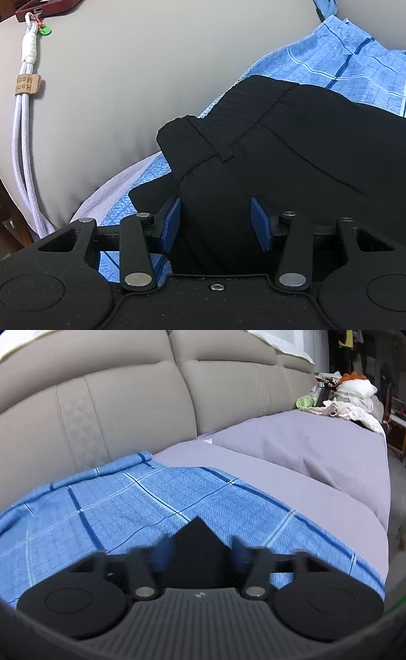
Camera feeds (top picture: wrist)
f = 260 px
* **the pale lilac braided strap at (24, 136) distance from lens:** 168mm
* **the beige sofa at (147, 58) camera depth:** 229mm
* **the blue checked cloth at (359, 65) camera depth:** 295mm
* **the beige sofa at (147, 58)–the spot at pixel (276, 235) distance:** 201mm
